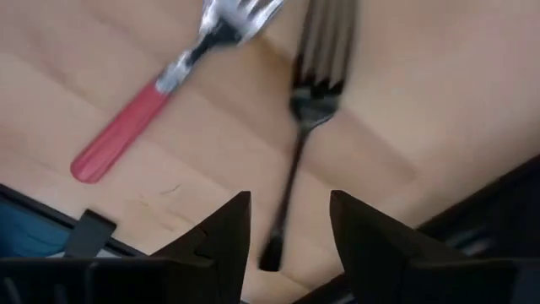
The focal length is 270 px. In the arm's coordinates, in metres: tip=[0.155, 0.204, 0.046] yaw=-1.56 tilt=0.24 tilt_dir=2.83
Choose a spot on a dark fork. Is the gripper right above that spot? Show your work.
Dark fork: pixel (301, 127)
Spot straight below the gripper: (294, 135)
Offset right in the image ≈ 0.003 m
Offset up in the image ≈ 0.006 m
Image right, in the arm's axes = (cos(yaw), sin(yaw)) = (cos(-1.56), sin(-1.56)) = (0.011, -1.000)
Image up, in the arm's axes = (-sin(yaw), cos(yaw)) = (1.000, 0.011)
Move = offset right × image right + offset up × image up = 0.003 × (0.011, -1.000) + 0.006 × (1.000, 0.011) = (0.006, -0.003) m
New position = tip + move = (0.155, 0.204) + (0.006, -0.003) = (0.161, 0.201) m
Length of the move = √(0.006² + (-0.003)²) = 0.007 m
Lined up (within 0.02 m)? 0.007 < 0.02, so yes
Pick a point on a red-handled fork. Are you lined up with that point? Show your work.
Red-handled fork: pixel (156, 100)
Spot straight below the gripper: (294, 135)
Offset right in the image ≈ -0.075 m
Offset up in the image ≈ 0.018 m
Image right, in the arm's axes = (cos(yaw), sin(yaw)) = (cos(-1.56), sin(-1.56)) = (0.011, -1.000)
Image up, in the arm's axes = (-sin(yaw), cos(yaw)) = (1.000, 0.011)
Move = offset right × image right + offset up × image up = -0.075 × (0.011, -1.000) + 0.018 × (1.000, 0.011) = (0.017, 0.075) m
New position = tip + move = (0.155, 0.204) + (0.017, 0.075) = (0.172, 0.279) m
Length of the move = √(0.017² + 0.075²) = 0.077 m
Lined up (within 0.02 m)? 0.077 ≥ 0.02, so no
